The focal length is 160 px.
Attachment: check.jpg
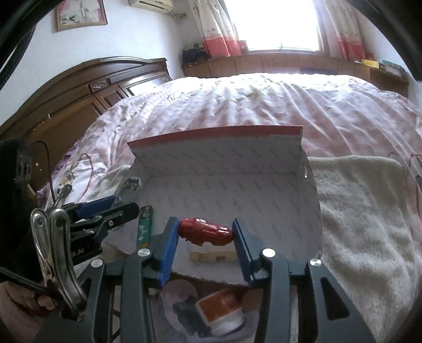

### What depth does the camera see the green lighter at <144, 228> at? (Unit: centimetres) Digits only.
22.6

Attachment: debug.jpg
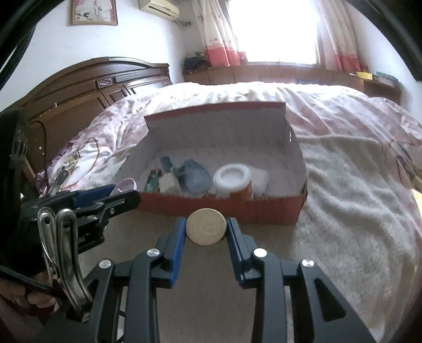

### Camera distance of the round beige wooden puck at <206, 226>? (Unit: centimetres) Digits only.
11.7

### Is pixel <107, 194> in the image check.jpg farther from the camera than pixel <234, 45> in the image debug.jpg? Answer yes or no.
no

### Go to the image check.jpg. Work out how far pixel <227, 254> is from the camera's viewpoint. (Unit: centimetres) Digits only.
16.8

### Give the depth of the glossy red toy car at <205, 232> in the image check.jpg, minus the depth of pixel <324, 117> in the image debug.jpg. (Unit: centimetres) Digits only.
-19.5

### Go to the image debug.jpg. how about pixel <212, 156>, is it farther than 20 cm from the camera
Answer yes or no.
yes

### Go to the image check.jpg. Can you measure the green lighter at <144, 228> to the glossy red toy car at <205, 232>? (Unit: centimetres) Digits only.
15.1

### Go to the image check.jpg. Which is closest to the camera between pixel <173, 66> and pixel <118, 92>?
pixel <118, 92>

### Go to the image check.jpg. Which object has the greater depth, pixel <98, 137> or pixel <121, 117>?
pixel <121, 117>

